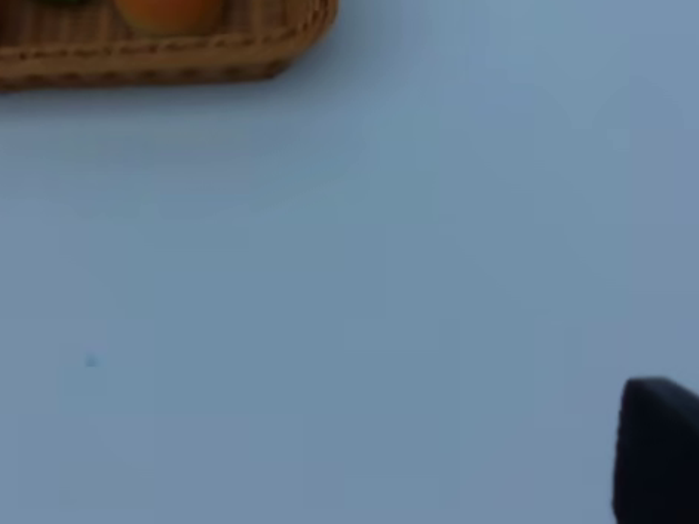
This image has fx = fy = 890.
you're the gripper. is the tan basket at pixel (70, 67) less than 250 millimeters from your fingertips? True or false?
false
